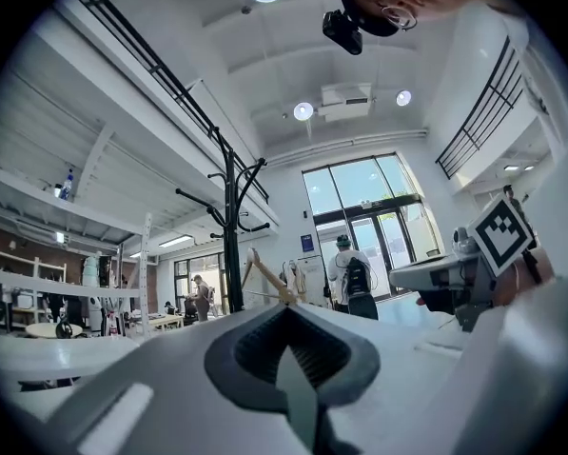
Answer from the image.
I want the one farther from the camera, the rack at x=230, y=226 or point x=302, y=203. Point x=302, y=203.
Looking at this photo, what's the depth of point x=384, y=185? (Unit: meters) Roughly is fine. ~3.77m.
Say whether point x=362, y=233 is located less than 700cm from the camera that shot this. Yes.
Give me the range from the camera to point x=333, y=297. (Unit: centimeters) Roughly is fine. ~308cm.
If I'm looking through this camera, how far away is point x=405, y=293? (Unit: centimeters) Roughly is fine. ~288cm.
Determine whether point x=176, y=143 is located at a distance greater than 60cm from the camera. Yes.
